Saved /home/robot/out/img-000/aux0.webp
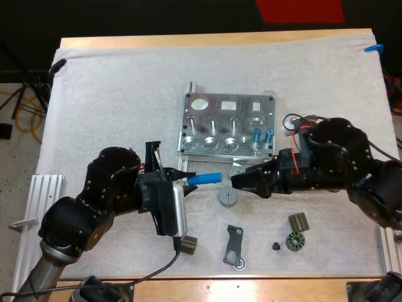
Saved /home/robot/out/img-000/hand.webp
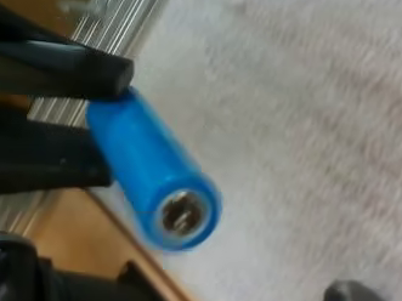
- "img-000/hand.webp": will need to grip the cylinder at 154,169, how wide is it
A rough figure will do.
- 2 centimetres
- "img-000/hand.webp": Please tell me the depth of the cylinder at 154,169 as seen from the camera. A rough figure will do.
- 16 centimetres
